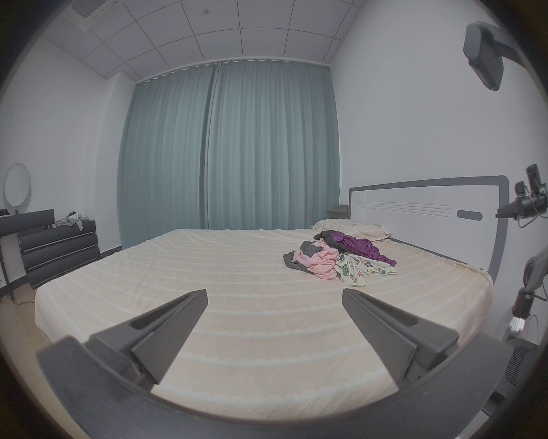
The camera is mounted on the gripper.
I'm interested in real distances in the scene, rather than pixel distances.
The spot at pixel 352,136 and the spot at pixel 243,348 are 78.5 in apart.
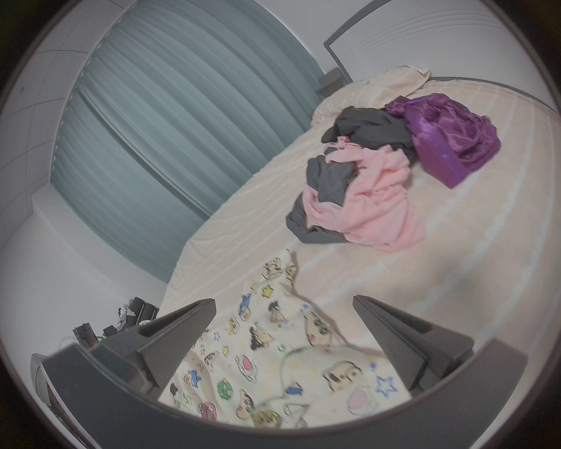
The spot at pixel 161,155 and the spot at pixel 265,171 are 41.8 in apart.
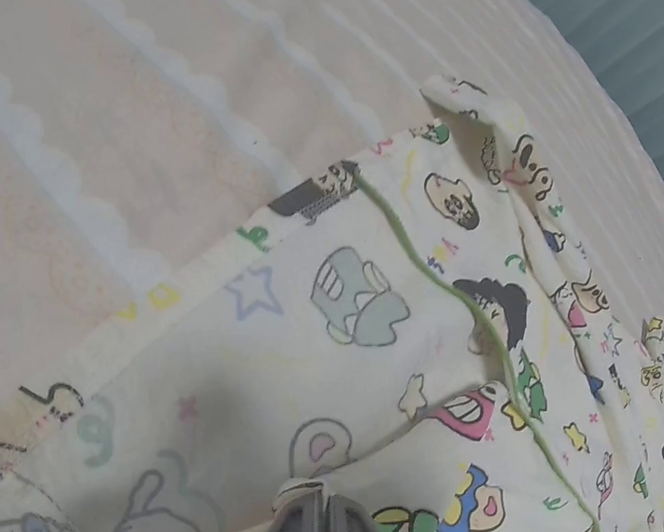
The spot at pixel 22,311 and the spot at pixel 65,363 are 1.0 in apart.
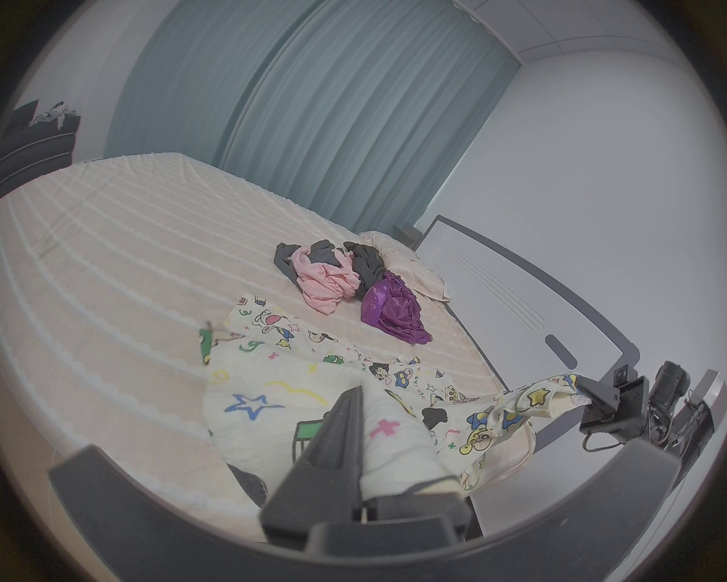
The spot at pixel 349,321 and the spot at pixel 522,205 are 42.2 in apart.
